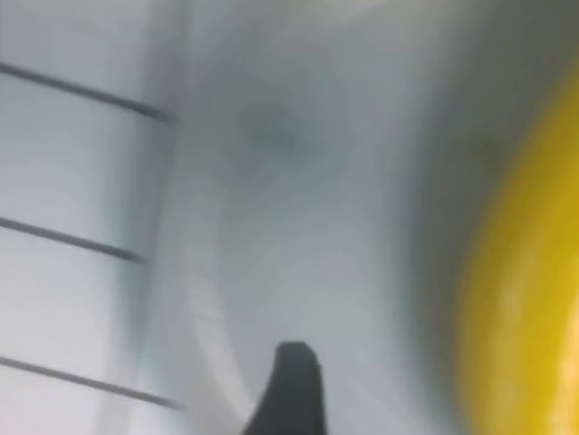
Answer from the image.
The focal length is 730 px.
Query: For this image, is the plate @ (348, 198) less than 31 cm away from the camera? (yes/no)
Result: Yes.
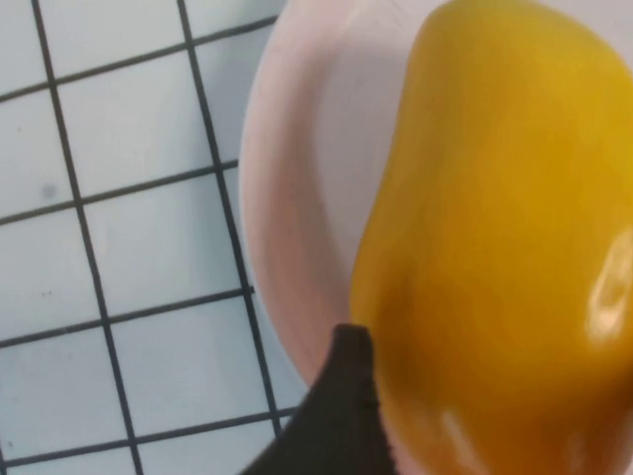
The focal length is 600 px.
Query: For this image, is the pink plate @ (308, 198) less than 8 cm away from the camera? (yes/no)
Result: No.
